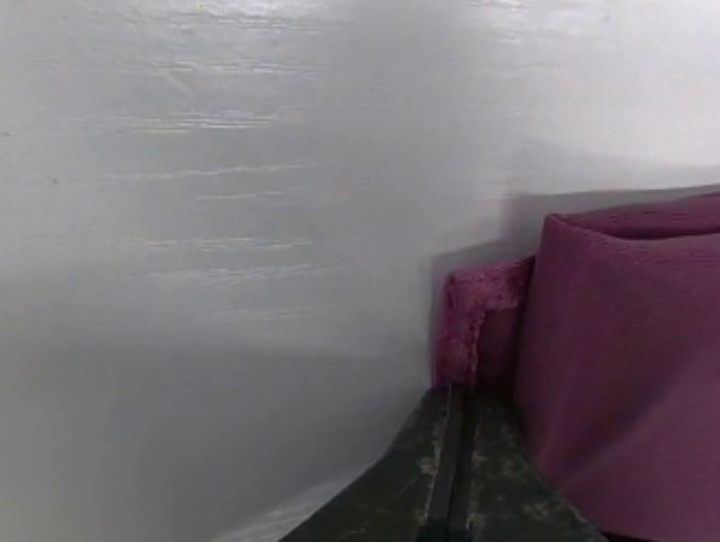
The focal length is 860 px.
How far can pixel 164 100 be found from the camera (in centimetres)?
11.5

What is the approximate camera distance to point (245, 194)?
4.86 inches

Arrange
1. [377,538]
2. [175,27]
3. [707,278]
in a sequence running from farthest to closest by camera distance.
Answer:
[707,278]
[175,27]
[377,538]

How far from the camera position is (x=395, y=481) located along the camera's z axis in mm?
101

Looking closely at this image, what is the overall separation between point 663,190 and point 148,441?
99 millimetres

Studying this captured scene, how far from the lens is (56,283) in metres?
0.12

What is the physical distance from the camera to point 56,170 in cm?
11.3

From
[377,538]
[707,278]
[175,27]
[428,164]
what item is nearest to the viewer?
[377,538]

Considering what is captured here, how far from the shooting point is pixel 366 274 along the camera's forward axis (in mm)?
136

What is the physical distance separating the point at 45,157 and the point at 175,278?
23 mm

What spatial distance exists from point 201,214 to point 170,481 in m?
0.04

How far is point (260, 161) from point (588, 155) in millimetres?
58

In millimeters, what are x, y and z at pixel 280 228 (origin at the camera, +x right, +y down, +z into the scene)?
(-11, -6, 127)

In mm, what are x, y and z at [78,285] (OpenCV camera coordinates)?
(-36, 2, 119)

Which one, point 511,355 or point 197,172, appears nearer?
point 197,172

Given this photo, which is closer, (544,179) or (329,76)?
(329,76)

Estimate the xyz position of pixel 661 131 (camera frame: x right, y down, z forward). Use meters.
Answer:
(0.055, -0.025, 0.151)

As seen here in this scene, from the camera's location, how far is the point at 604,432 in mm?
166

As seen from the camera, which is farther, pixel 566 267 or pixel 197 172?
pixel 566 267

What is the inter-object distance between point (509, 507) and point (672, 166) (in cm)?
9.0

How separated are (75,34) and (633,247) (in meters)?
0.10

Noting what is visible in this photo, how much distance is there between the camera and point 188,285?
125 millimetres

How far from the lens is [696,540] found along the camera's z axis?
19.2 cm
